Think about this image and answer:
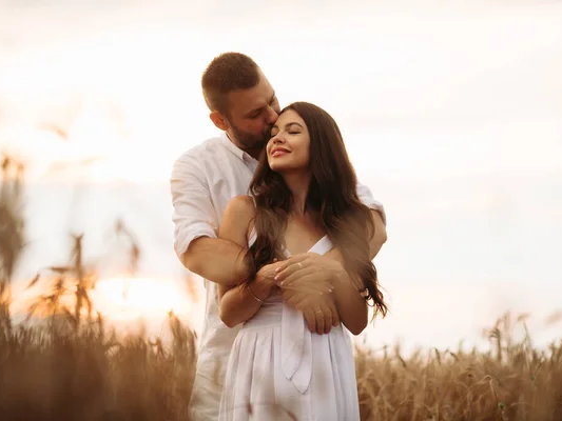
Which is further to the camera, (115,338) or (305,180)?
(305,180)

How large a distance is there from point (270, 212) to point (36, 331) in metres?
1.85

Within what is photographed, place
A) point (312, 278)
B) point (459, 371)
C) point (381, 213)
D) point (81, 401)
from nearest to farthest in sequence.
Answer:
point (81, 401) < point (312, 278) < point (381, 213) < point (459, 371)

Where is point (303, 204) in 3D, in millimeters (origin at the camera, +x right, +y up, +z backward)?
(105, 27, -3702)

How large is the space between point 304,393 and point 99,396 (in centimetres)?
174

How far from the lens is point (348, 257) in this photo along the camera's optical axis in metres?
3.51

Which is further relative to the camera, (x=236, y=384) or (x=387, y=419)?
(x=387, y=419)

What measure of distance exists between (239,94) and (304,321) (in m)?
1.64

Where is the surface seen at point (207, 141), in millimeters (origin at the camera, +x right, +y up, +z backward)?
(-442, 414, -4692)

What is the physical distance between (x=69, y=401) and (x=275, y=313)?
1.91m

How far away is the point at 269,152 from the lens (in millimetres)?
3632

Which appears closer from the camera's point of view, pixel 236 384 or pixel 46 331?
pixel 46 331

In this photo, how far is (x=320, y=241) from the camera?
358cm

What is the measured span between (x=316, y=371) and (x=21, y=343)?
1.61 m

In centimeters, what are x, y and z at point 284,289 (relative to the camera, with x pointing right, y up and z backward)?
(1, -34, -336)

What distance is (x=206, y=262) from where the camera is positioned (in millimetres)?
3481

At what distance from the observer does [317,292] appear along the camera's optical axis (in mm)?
3283

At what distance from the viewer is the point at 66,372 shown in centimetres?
167

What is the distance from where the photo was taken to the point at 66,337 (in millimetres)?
1791

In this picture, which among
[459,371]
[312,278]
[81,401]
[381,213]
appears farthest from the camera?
[459,371]

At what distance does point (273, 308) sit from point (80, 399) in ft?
6.23

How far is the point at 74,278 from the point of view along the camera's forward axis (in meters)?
1.89

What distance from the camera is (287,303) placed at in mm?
3422
